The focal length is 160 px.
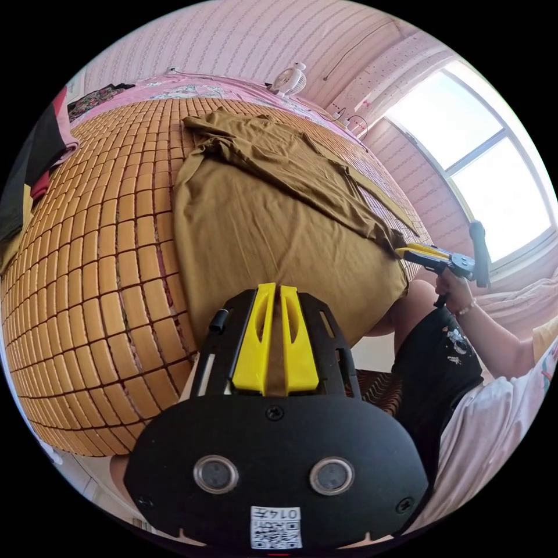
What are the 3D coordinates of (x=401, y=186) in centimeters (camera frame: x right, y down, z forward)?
(107.0, -85.5, 105.4)

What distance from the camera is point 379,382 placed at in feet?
0.97

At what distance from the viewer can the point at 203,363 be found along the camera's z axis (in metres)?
0.07

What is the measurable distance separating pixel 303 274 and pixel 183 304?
0.430ft

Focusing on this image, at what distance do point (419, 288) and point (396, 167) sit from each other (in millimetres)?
1400

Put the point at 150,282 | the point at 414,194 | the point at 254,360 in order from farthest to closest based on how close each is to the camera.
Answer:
the point at 414,194
the point at 150,282
the point at 254,360

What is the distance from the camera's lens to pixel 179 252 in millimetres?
136

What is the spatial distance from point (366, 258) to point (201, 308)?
264 millimetres

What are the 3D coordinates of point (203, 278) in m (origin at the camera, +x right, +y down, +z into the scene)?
(-0.070, -0.005, 0.139)

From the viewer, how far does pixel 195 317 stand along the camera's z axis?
125 mm

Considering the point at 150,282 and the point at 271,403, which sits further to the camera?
the point at 150,282

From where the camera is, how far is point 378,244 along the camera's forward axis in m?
0.30

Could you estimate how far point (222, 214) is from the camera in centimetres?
16.8

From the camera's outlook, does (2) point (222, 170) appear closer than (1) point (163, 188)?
No

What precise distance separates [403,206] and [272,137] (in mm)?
683

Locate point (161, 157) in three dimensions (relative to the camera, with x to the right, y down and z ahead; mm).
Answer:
(-171, -182, 155)

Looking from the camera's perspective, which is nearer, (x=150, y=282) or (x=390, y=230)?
(x=150, y=282)

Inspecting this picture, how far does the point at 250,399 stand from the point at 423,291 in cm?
49.1

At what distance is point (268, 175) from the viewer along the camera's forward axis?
8.36 inches

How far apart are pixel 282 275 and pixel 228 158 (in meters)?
0.19

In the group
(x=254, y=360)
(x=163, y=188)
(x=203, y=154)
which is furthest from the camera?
(x=203, y=154)

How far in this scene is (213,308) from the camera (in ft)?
0.44

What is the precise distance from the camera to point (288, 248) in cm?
19.2
